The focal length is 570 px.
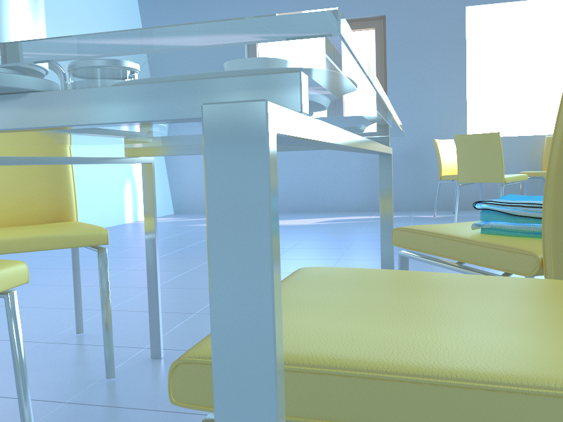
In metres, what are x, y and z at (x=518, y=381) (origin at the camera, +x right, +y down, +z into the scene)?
(0.16, 0.11, 0.38)

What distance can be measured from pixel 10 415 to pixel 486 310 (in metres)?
1.09

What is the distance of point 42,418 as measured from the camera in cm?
121

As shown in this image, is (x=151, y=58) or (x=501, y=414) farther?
(x=501, y=414)

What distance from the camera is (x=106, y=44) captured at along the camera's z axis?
269 millimetres

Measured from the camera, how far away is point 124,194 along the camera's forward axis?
546cm

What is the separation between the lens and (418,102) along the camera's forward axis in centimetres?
571

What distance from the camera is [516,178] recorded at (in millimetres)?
4325

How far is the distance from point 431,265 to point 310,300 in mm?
2337

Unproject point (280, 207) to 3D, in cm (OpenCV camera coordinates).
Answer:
(-1, -4, 614)

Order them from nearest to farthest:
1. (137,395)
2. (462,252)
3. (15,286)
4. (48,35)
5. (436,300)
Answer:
(436,300) → (15,286) → (462,252) → (137,395) → (48,35)

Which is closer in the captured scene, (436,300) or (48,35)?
(436,300)

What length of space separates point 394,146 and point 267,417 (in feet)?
18.7

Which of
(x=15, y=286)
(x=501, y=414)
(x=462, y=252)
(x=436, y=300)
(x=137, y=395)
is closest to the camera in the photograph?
(x=501, y=414)

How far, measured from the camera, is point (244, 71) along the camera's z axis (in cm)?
33

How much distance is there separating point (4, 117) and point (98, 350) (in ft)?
4.60

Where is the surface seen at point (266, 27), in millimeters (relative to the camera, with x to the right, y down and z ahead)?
(-7, -81, 251)

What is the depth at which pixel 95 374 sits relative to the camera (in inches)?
57.8

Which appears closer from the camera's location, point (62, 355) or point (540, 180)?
point (62, 355)

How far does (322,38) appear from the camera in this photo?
25 centimetres

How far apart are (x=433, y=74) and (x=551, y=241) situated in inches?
200

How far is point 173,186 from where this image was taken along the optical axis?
641 centimetres

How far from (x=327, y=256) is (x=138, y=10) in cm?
438
